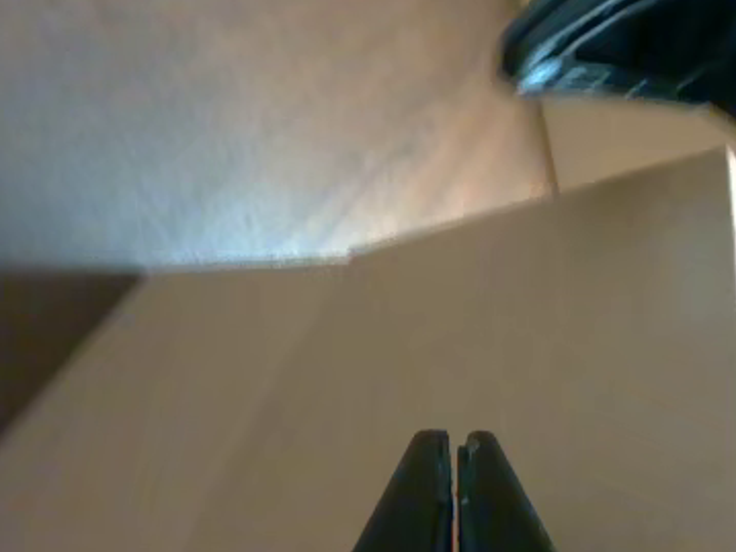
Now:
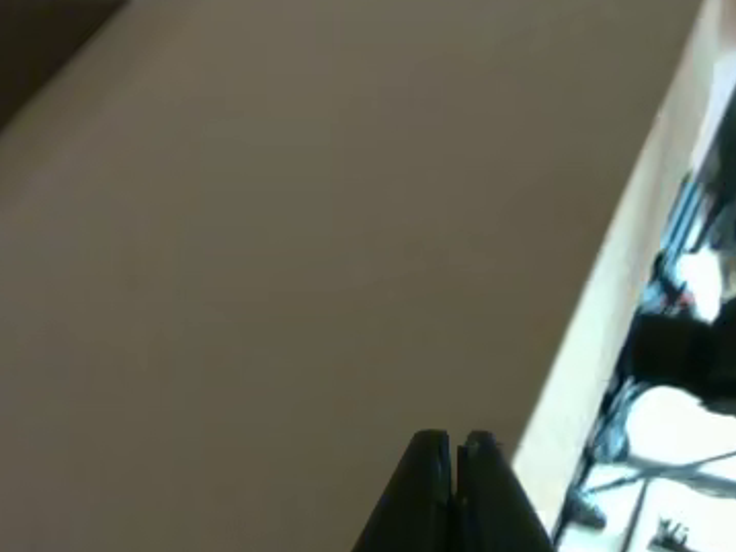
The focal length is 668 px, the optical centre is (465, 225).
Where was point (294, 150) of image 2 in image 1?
hidden
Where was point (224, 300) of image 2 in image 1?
out of view
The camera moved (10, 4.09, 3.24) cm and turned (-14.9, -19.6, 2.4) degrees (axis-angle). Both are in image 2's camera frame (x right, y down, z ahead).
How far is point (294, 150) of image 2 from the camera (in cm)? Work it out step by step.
Same point in image 1: hidden, so can't triangulate
Depth ≈ 16.0 cm
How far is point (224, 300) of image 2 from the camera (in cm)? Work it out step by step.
Same point in image 1: out of view, so can't triangulate
Depth ≈ 14.0 cm
